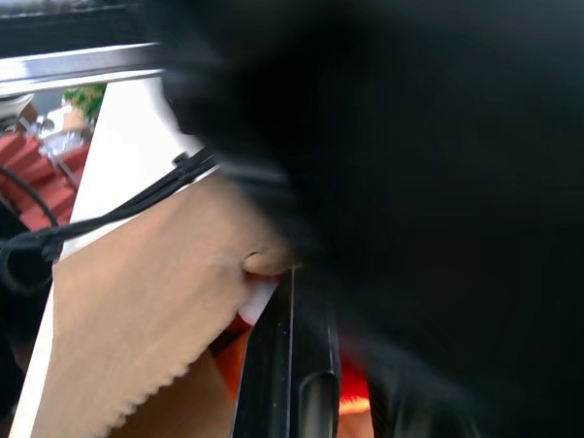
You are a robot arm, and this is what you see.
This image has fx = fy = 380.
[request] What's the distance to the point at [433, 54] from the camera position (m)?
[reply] 0.085 meters
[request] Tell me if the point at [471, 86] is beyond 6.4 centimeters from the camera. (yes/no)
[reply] Yes
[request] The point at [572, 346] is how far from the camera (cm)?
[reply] 7.3 centimeters
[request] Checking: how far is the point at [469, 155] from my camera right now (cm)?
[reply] 8.5 centimeters
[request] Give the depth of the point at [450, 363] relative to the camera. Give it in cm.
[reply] 7.7 centimeters
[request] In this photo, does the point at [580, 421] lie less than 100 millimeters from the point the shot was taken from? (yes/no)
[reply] Yes
